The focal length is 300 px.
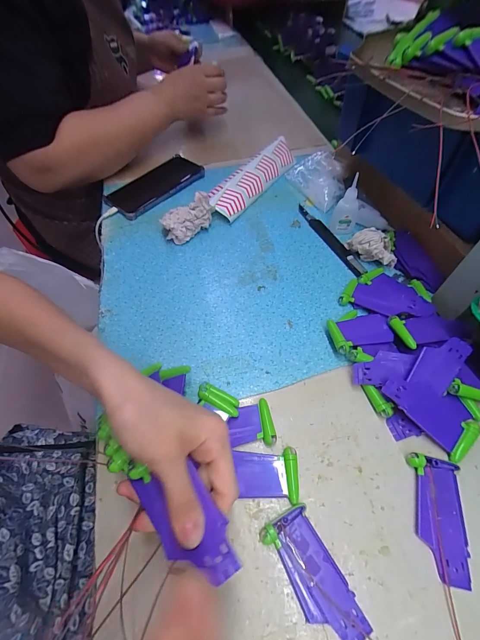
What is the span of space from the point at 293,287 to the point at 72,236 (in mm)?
491

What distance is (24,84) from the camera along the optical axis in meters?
0.383

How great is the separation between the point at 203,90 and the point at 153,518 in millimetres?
637

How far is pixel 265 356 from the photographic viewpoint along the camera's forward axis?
0.339 meters

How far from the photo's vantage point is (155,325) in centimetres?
36.2

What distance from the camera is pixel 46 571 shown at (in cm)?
31.9

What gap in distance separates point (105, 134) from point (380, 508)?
681 millimetres

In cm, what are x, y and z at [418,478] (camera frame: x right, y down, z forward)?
(15.9, 14.1, 26.5)

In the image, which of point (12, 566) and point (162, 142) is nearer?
point (12, 566)

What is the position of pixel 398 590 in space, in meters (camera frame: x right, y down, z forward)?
(0.121, 0.206, 0.227)

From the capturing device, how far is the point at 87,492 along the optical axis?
39.4 cm

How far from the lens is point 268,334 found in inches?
13.92

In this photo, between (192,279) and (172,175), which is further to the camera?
(172,175)

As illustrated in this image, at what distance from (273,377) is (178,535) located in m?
0.173

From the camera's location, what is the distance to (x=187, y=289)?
394 mm

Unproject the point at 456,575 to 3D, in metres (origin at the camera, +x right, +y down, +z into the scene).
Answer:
(0.165, 0.195, 0.228)

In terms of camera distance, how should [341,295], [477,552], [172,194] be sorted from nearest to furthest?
[477,552] → [341,295] → [172,194]

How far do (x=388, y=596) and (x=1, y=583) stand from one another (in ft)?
1.110

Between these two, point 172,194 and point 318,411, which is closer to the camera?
point 318,411

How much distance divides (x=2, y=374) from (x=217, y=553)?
0.963m

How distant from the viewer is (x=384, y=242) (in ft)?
1.276

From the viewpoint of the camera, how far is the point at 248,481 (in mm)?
265

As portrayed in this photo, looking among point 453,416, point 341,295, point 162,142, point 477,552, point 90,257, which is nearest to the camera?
point 477,552
